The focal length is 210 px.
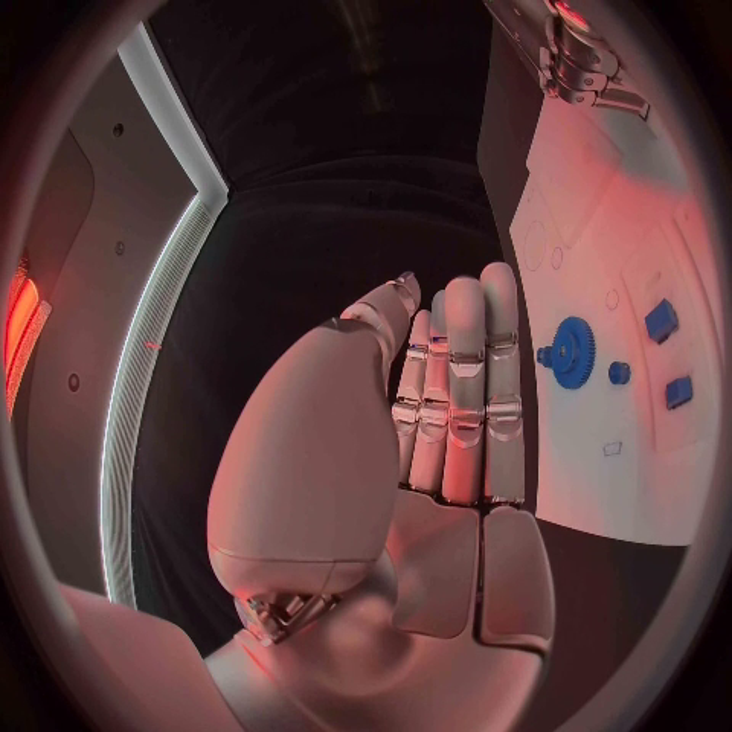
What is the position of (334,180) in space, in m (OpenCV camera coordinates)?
(-0.167, -0.738, 0.863)

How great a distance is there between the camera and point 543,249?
0.205 meters

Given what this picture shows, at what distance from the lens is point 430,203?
2.364 feet

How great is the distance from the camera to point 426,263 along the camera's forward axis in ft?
2.152

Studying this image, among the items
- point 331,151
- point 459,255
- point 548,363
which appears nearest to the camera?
point 548,363

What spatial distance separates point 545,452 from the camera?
0.193 metres

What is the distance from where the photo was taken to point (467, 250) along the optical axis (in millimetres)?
647

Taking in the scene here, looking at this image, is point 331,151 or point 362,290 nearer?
point 362,290

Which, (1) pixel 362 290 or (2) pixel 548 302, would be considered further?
(1) pixel 362 290

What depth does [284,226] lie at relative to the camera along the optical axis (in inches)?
33.30

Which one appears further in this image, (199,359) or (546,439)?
(199,359)

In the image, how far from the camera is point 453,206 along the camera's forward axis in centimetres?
70.3

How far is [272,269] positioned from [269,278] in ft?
0.126

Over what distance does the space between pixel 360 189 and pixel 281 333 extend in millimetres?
622

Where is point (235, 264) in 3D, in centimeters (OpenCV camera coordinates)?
(-66.7, -40.8, 86.6)

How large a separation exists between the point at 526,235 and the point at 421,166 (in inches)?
31.12

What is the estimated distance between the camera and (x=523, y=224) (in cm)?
25.5

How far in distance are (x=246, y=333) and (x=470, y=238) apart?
0.911m

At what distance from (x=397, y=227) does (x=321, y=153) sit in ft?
2.182

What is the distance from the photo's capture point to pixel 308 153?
904 mm

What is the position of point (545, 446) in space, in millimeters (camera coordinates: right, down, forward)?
(224, 81, 196)

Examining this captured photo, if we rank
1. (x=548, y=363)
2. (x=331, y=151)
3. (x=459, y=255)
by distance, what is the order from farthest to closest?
(x=331, y=151) > (x=459, y=255) > (x=548, y=363)

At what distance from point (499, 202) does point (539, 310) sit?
0.281 meters
